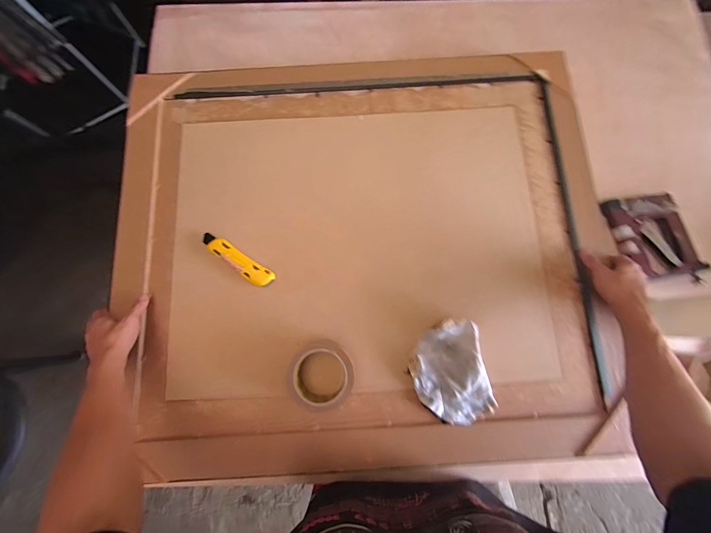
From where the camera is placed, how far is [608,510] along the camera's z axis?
1.187 metres

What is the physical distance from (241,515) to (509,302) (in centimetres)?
133.8

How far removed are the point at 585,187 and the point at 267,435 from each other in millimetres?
713

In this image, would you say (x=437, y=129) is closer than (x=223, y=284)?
No

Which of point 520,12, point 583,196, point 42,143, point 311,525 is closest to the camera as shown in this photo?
point 311,525

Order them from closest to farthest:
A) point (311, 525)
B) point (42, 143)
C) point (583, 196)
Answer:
point (311, 525) < point (583, 196) < point (42, 143)

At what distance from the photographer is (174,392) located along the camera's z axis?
1.661 feet

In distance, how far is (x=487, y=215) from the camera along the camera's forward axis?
573 millimetres

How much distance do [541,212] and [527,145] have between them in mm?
140

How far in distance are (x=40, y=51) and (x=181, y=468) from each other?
1.430 metres

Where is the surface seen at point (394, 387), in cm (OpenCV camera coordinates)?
(6.5, 19.9, 50.2)

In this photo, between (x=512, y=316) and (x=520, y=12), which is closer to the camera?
(x=512, y=316)

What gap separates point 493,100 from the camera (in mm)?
616

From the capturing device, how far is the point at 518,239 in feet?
1.812

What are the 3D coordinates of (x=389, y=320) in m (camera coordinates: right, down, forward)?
(0.059, 0.093, 0.528)

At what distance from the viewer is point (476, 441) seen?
1.615ft

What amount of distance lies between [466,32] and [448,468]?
0.870 m

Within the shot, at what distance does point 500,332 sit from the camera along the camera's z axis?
0.532m

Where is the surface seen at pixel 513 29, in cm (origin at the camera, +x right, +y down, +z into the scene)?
(36.0, -54.0, 69.4)

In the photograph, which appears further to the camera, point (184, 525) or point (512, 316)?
point (184, 525)

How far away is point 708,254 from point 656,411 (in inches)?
19.30

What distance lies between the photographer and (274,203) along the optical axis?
0.578 m

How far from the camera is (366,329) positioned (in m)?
0.523
